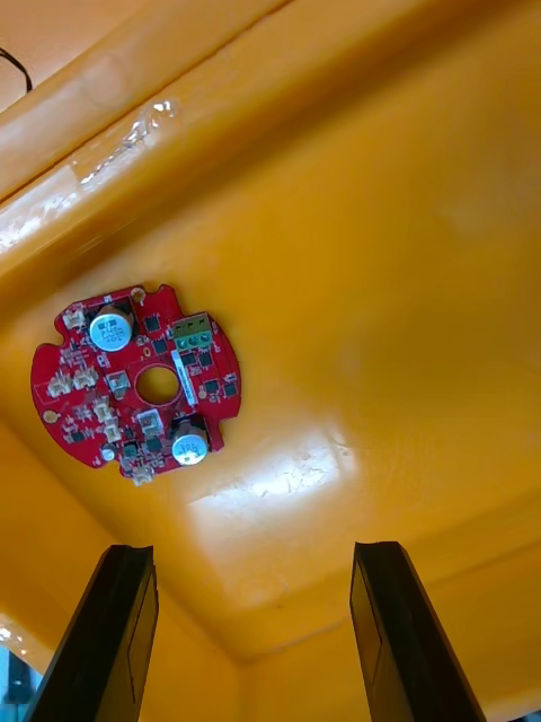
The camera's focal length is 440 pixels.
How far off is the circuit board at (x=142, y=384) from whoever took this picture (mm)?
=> 201mm
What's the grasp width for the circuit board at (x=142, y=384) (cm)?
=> 9.0cm
